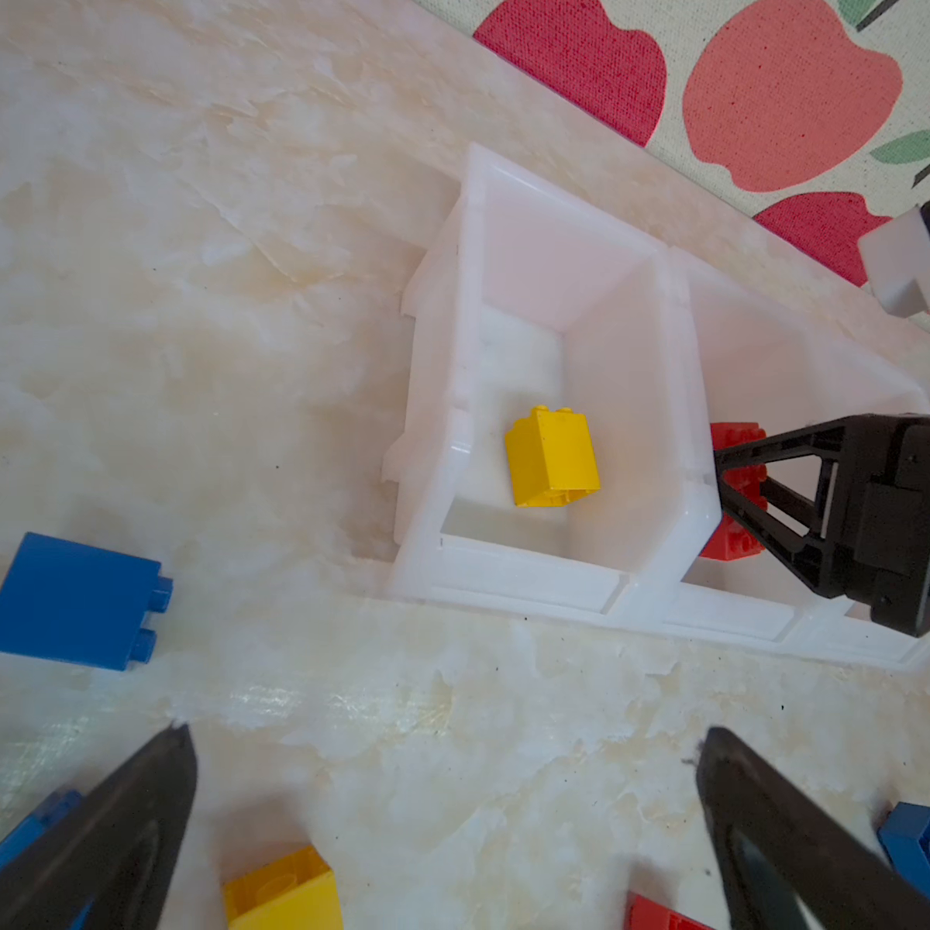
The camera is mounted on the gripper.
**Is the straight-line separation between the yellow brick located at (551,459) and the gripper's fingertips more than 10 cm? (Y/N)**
Y

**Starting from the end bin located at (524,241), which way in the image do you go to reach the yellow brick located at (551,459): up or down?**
down

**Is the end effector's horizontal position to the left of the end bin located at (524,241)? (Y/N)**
Y

